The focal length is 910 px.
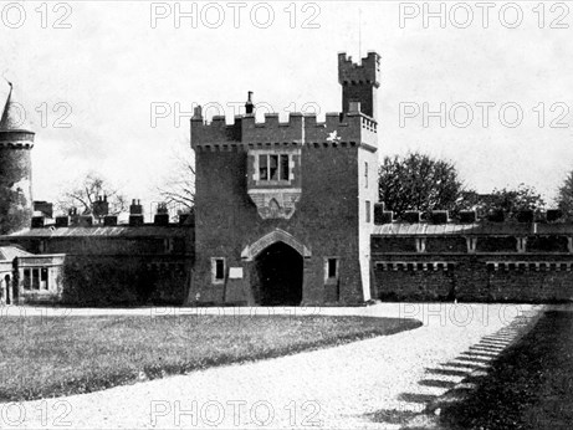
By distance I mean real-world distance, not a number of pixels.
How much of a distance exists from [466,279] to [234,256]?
34.4ft

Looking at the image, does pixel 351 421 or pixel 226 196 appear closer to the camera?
pixel 351 421

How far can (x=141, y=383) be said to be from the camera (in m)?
18.1

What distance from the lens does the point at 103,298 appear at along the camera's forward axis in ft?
146

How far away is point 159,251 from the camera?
44782 millimetres

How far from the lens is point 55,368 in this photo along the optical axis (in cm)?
1960

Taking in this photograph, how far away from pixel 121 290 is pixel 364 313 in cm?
1510

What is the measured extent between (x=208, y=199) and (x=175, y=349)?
18659 mm

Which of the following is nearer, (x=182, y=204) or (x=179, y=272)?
(x=179, y=272)

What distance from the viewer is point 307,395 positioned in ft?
54.4

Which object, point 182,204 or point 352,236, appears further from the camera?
point 182,204

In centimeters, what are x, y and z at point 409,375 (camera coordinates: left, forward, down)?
(-254, 1882, 333)

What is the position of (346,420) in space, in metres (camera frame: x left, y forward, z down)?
(-0.94, 14.39, 3.25)

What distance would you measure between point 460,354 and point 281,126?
19.3m

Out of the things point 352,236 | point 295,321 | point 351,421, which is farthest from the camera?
point 352,236

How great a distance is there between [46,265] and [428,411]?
106ft

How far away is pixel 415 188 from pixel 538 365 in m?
48.3

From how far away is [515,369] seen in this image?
19062 millimetres

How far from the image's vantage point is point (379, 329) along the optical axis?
27.5 meters

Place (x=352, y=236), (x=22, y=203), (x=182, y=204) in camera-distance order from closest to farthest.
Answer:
(x=352, y=236), (x=22, y=203), (x=182, y=204)

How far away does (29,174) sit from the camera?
5128 centimetres

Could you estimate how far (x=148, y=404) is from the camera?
1568 cm

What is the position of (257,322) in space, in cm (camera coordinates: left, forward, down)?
(95, 3016, 357)
